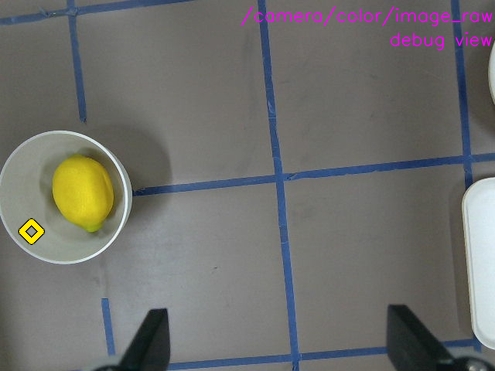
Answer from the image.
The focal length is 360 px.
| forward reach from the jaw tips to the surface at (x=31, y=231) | 0.272 m |
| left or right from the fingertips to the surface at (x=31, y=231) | left |
